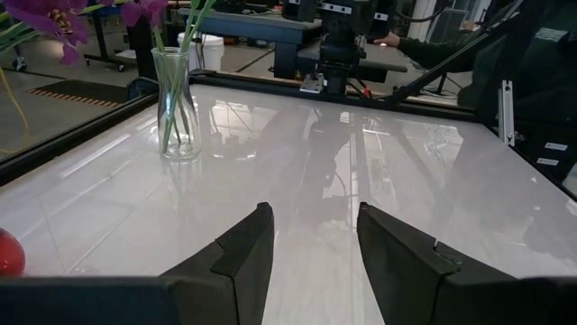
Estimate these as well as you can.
the point at (250, 153) observed depth: 18.0in
the point at (14, 60) compared to the point at (61, 173), nearer: The point at (61, 173)
the point at (360, 274) z distance from camera: 10.8in
